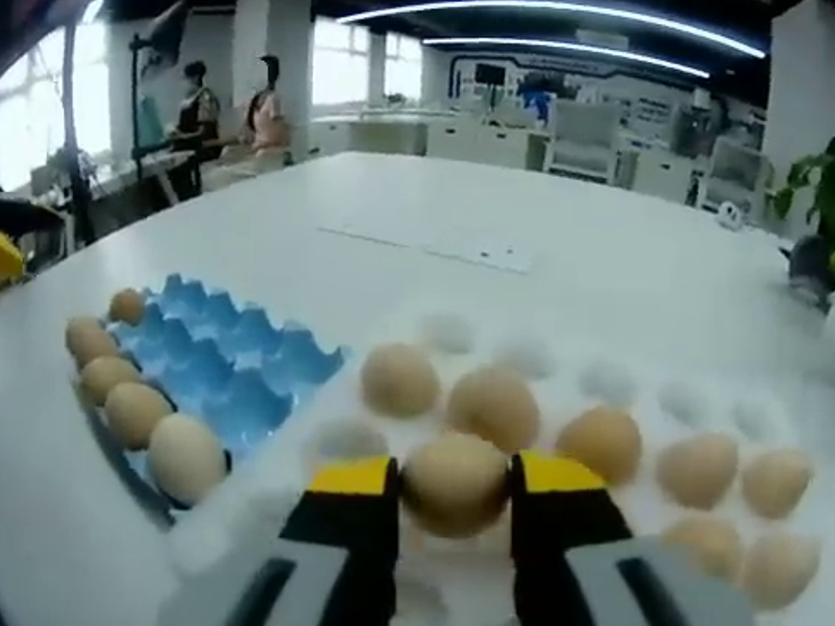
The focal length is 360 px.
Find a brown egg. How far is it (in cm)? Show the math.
Pixel: (491, 403)
Endpoints: (453, 386), (538, 425)
Apparent span = √((538 − 453)² + (425 − 386)²) = 94 px
True span ≈ 4.3 cm
Depth = focal length × true span / apparent span = 360 × 4.3 / 94 = 16.5 cm
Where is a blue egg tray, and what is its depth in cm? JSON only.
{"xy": [237, 370], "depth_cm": 17.6}
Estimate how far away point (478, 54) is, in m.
5.84
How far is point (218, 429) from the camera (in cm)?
14.6
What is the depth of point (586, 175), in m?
2.24
